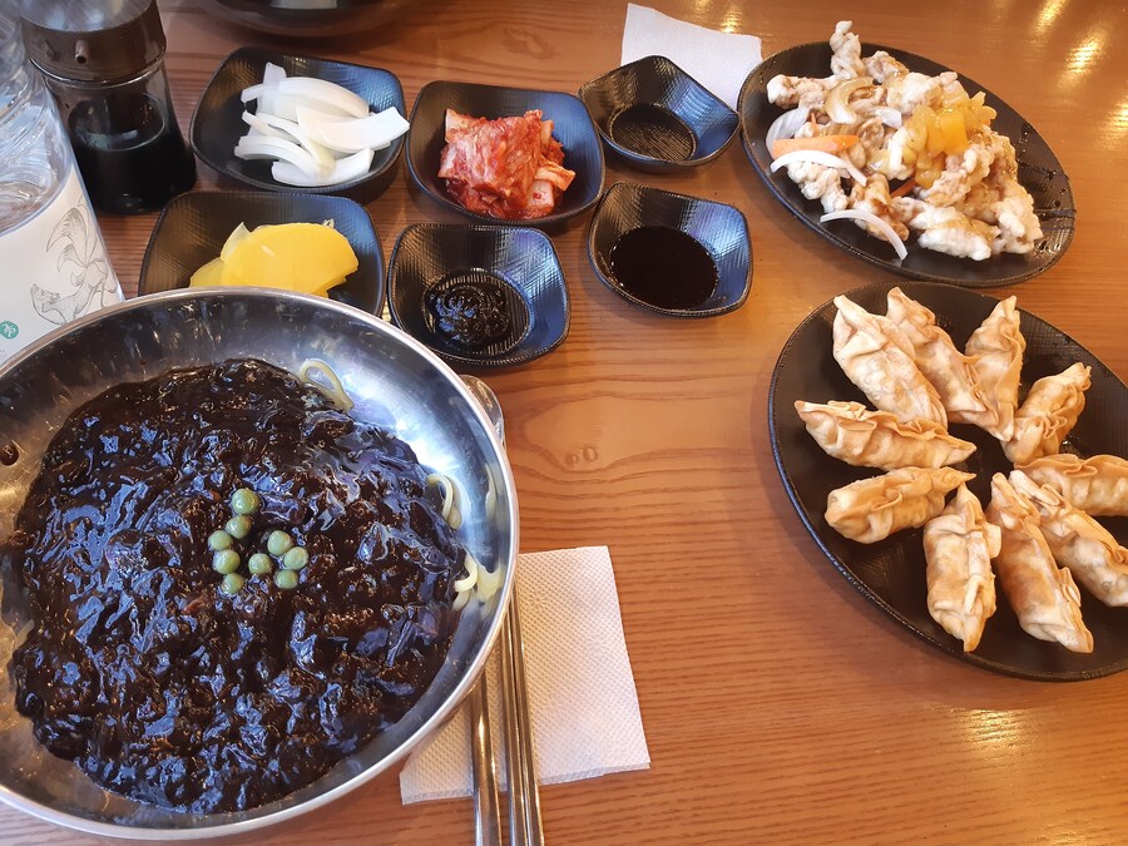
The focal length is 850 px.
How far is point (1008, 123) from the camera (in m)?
0.57
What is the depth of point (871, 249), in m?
0.57
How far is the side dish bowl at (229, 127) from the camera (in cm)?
49.3
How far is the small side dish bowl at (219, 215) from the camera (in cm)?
43.1
